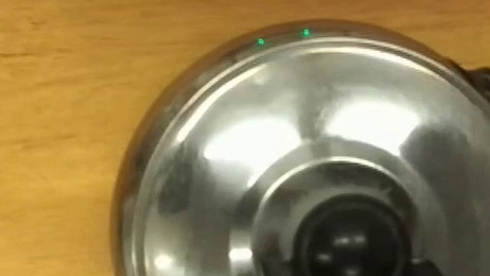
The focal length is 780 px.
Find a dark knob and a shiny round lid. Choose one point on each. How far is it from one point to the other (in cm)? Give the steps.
Dark knob: pixel (352, 243), depth ≈ 16.6 cm
Shiny round lid: pixel (319, 113), depth ≈ 17.8 cm
Gap across the image ≈ 3.0 cm
Depth gap = 17.8 - 16.6 = 1.2 cm
Total distance = sqrt(gap across the image^2 + depth gap^2) = sqrt(3.0^2 + 1.2^2) = 3.2 cm
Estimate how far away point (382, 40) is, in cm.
18.0
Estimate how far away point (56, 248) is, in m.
0.263
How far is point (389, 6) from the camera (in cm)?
25.6
